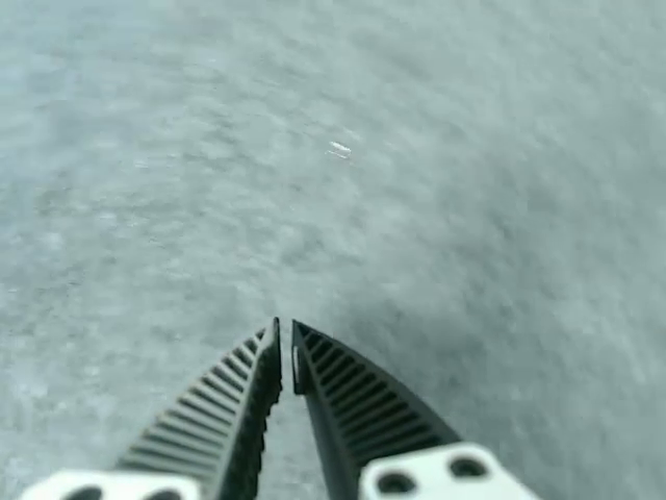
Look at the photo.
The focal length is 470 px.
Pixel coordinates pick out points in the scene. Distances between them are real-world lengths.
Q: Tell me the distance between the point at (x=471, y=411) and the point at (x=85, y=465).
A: 14.0 cm
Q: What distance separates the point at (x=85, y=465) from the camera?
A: 16.4 cm
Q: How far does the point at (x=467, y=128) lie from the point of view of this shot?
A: 20.9 cm
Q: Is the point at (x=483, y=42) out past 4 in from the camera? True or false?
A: true
